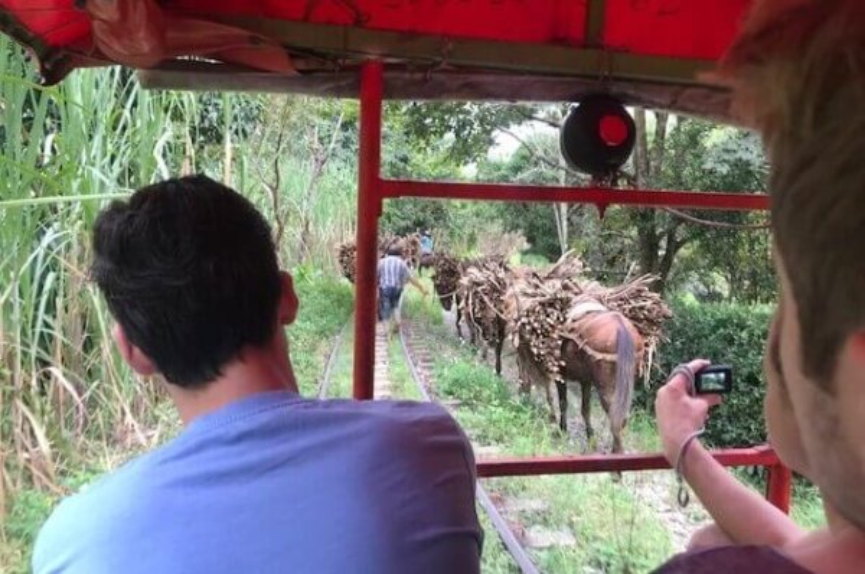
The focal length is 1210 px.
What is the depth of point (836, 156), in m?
1.839
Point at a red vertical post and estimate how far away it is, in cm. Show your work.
Position in the image: (366, 227)
Edge pixels: (364, 397), (372, 62)
Apparent span = √((372 - 364)² + (397 - 62)²) = 335 px
True span ≈ 89.9 cm
Distance = focal length · true span / apparent span = 1210 · 89.9 / 335 = 324.7 cm
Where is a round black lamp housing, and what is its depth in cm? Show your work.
Position in the image: (597, 136)
Edge pixels: (587, 172), (609, 95)
Apparent span = √((609 - 587)² + (172 - 95)²) = 80 px
True span ≈ 22.4 cm
Distance = focal length · true span / apparent span = 1210 · 22.4 / 80 = 338.8 cm
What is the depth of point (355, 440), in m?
2.535
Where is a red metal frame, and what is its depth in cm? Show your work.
Position in the image: (513, 192)
Edge pixels: (362, 162), (786, 495)
Apparent span = √((786 - 362)² + (495 - 162)²) = 539 px
True span ≈ 147.1 cm
Distance = focal length · true span / apparent span = 1210 · 147.1 / 539 = 330.2 cm
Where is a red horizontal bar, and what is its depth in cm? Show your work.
Position in the image: (573, 193)
Edge pixels: (379, 188), (766, 202)
Apparent span = √((766 - 379)² + (202 - 188)²) = 387 px
True span ≈ 106.7 cm
Distance = focal length · true span / apparent span = 1210 · 106.7 / 387 = 333.6 cm
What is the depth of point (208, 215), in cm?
269.5
